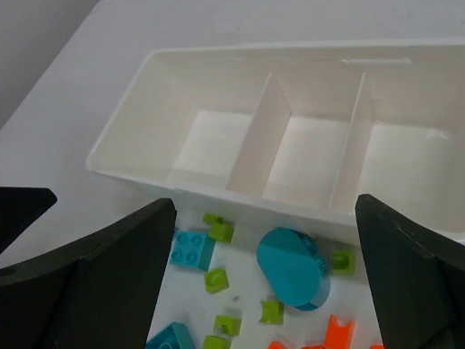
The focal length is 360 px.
Prompt: Someone told to hand over the right one of the green lego @ (216, 278) and the rounded teal lego @ (292, 265), as seen in this photo, gives the green lego @ (216, 278). Was that wrong?
Response: yes

Prompt: Copying the photo's arrangement of the green lego @ (216, 278) and the orange curved lego @ (338, 336) onto a shelf, which side would the orange curved lego @ (338, 336) occupy, left or right?
Response: right

